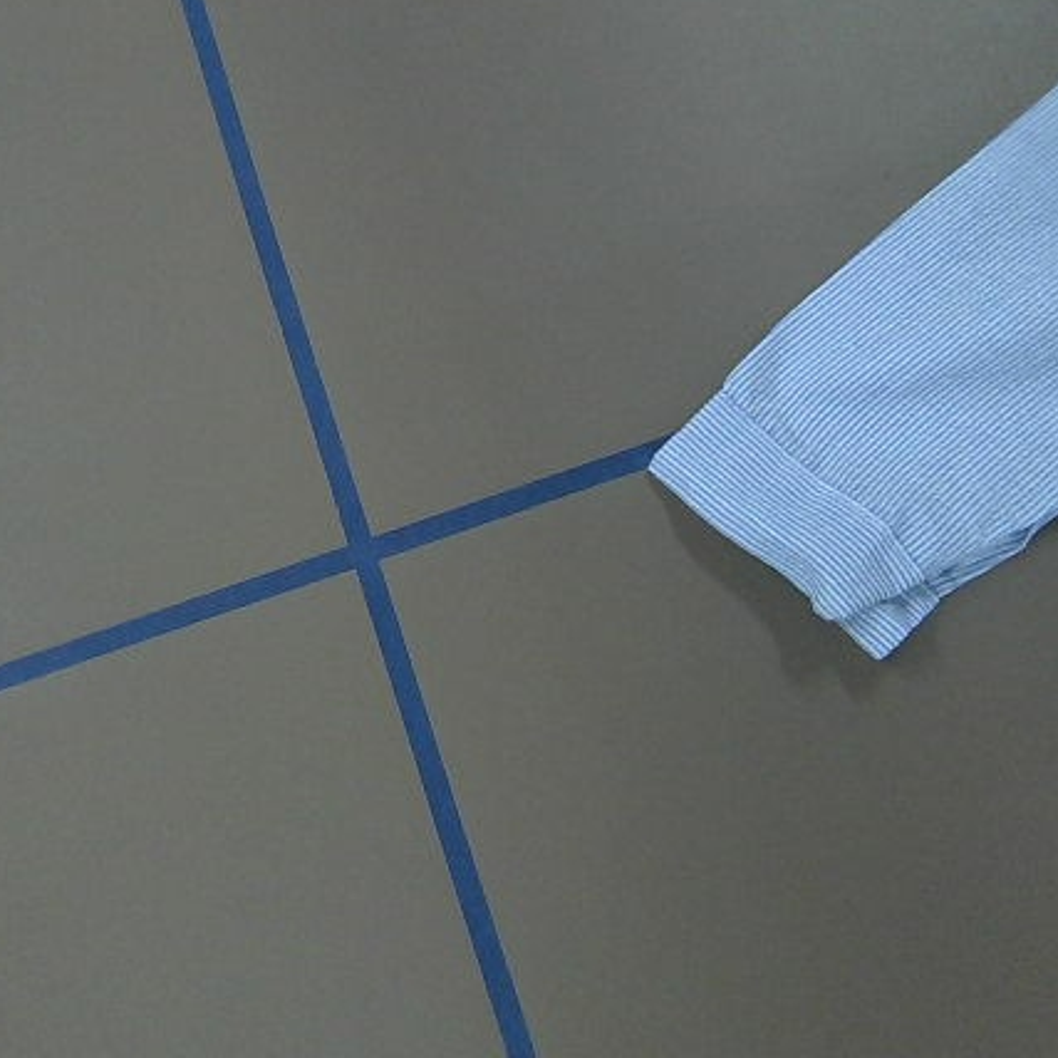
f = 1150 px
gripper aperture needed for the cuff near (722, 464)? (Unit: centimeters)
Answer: 3.9 centimeters
